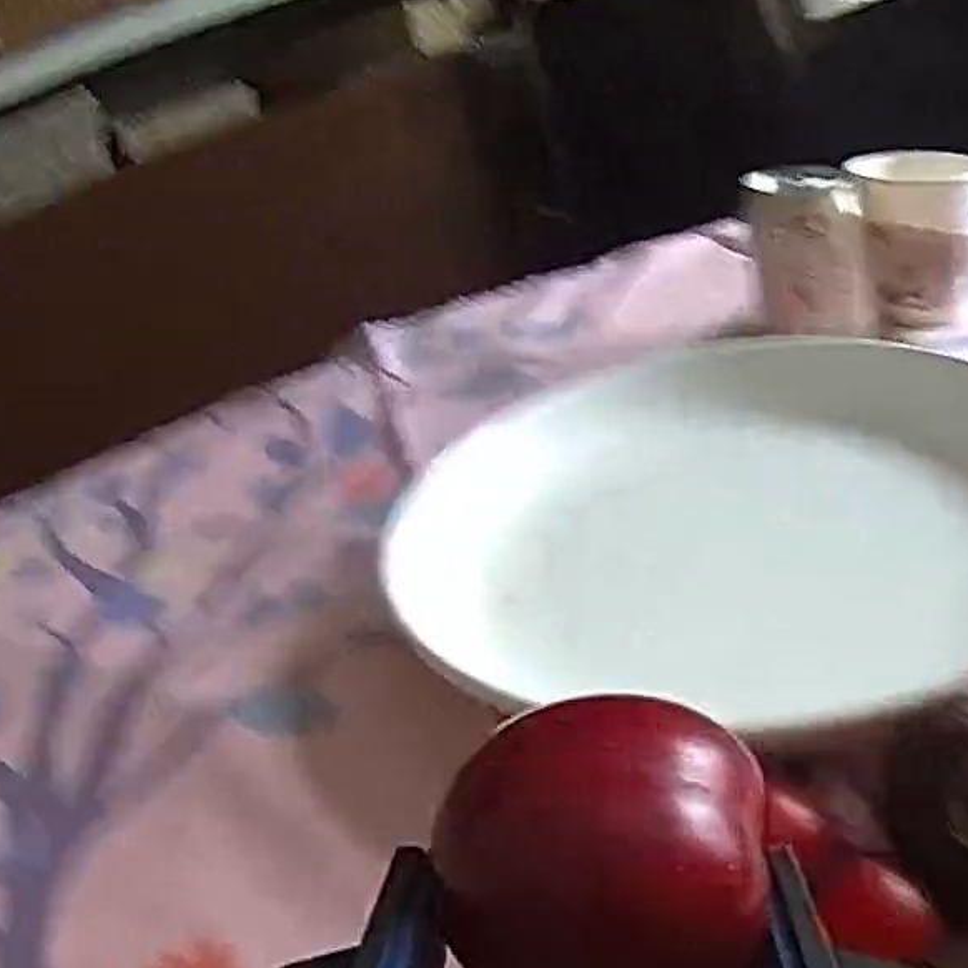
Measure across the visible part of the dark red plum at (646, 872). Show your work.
Actual size: about 3.6 cm
Endpoints: (438, 872), (769, 872)
Size in pixels = 769 - 438 = 331 px
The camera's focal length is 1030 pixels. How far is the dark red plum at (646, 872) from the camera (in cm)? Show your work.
Depth = focal length * actual size / size in pixels = 1030 * 3.6 / 331 = 11.2 cm
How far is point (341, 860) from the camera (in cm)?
29.0
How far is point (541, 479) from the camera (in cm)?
42.5
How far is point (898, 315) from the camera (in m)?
0.52
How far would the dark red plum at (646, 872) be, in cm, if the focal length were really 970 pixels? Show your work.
Depth = focal length * actual size / size in pixels = 970 * 3.6 / 331 = 10.5 cm
